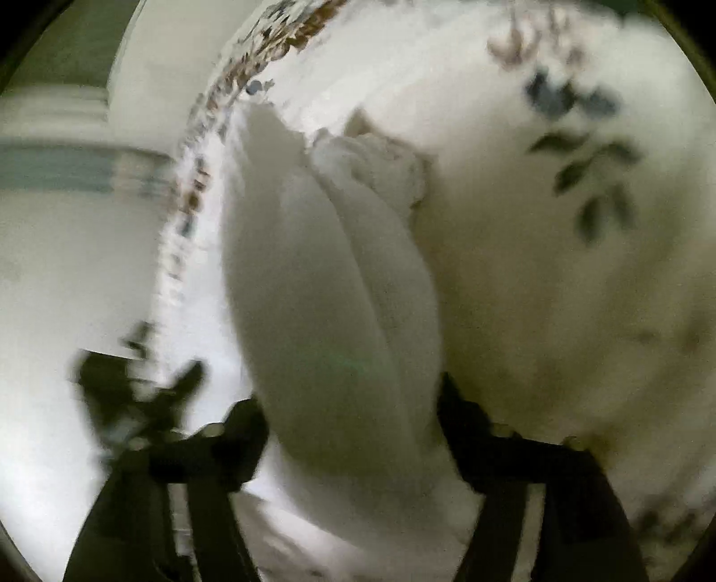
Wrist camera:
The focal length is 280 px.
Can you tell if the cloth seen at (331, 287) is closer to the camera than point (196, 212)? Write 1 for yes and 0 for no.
1

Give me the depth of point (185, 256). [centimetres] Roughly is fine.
45 centimetres

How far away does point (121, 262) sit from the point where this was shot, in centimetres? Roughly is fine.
116 centimetres

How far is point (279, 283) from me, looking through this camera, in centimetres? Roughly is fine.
9 centimetres

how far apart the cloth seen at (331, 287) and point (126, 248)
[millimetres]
1760 millimetres

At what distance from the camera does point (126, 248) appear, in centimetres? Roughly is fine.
118 centimetres

